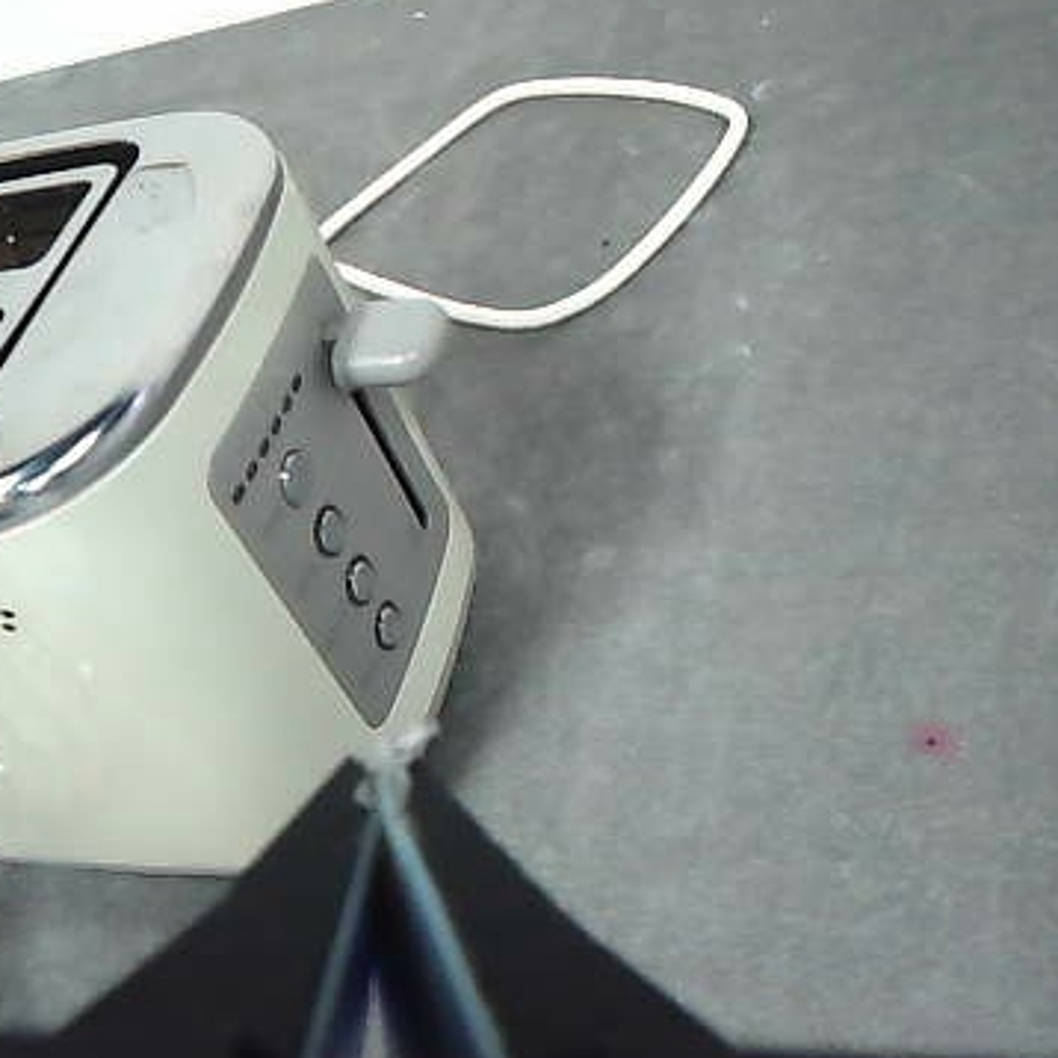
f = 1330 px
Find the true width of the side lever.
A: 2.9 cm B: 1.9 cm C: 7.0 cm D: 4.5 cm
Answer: A
